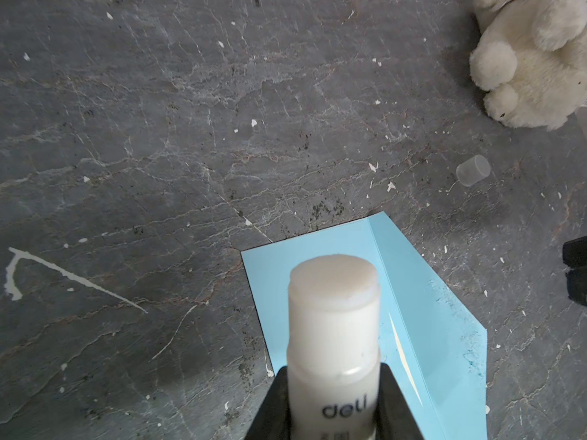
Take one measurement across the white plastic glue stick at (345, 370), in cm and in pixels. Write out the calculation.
True span ≈ 2.2 cm
Endpoints: (287, 370), (379, 370)
Span in pixels = 379 − 287 = 92 px
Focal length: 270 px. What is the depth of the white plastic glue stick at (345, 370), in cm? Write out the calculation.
Depth = focal length × true span ÷ span in pixels = 270 × 2.2 ÷ 92 = 6.5 cm
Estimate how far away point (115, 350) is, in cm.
14.6
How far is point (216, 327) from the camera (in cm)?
16.8
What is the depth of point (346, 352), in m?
0.062
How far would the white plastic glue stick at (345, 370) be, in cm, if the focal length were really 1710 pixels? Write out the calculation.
Depth = focal length × true span ÷ span in pixels = 1710 × 2.2 ÷ 92 = 40.9 cm
